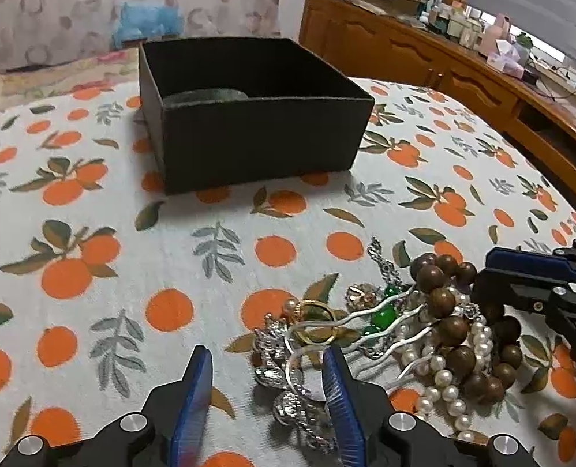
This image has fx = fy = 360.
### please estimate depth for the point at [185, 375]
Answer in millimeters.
97mm

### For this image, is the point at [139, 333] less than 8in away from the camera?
Yep

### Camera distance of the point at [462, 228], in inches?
9.0in

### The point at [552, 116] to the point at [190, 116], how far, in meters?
1.299m

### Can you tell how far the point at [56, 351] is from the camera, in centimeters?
11.8cm

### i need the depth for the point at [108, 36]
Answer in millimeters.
1586mm

